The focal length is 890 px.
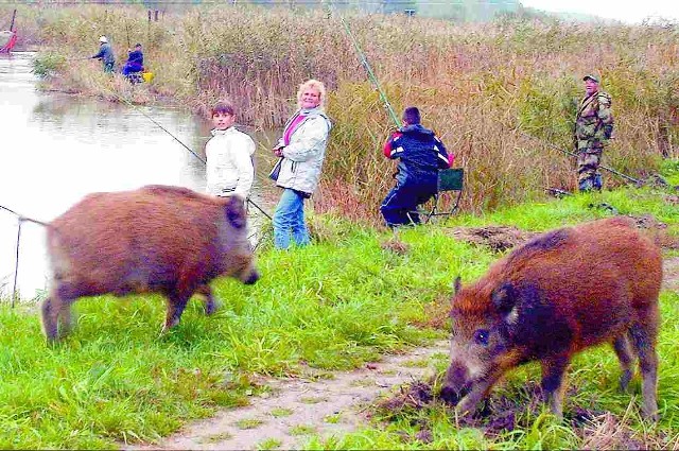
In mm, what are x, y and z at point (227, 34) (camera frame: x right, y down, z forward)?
(-2770, -4725, 22109)

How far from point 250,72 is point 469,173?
32.2 ft

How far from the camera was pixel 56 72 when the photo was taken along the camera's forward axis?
1258 inches

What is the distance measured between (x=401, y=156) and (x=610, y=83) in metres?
7.87

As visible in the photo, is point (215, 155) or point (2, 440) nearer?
point (2, 440)

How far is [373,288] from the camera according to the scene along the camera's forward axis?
764cm

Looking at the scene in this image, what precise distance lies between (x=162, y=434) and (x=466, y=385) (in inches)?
64.9

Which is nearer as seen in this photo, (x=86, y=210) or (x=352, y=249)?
(x=86, y=210)

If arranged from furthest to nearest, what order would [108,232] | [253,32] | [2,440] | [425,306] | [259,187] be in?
[253,32] → [259,187] → [425,306] → [108,232] → [2,440]

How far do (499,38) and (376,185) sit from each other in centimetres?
935

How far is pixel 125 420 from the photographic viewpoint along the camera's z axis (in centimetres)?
471

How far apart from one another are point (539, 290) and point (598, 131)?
1047cm

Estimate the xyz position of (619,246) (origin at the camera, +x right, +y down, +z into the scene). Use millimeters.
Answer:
(1610, 122, 5145)

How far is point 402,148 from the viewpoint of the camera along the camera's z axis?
1091 centimetres

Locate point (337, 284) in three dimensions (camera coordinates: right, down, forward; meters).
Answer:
(-0.01, 0.50, 7.53)

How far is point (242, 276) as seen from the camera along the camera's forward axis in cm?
691

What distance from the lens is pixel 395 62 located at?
1669 centimetres

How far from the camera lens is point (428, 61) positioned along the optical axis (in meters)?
17.4

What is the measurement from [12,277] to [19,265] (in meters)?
0.72

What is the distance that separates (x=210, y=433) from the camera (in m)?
4.80

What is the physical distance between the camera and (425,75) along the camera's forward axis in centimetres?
1594

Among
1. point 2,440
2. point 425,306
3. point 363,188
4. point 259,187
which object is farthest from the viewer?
point 259,187

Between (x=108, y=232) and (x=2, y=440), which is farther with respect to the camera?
(x=108, y=232)
